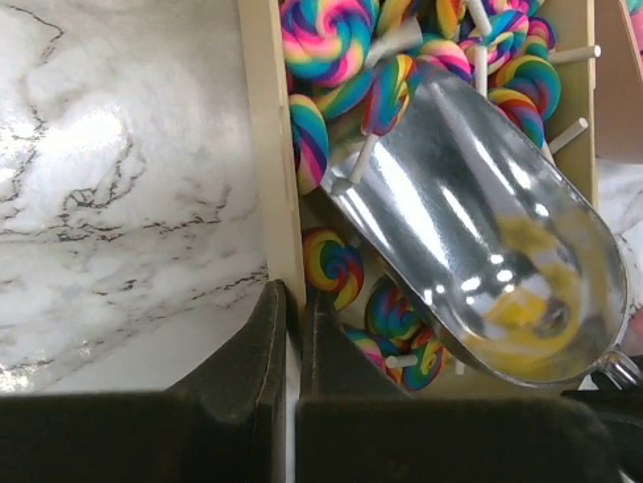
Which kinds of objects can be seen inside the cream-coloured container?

Multicoloured swirl lollipops and a metal scoop

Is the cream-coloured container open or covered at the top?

Open at the top

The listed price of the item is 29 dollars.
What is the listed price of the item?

29 dollars

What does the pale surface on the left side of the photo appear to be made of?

It appears to be made of marble or a marble-patterned material.

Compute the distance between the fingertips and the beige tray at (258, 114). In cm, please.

5.5

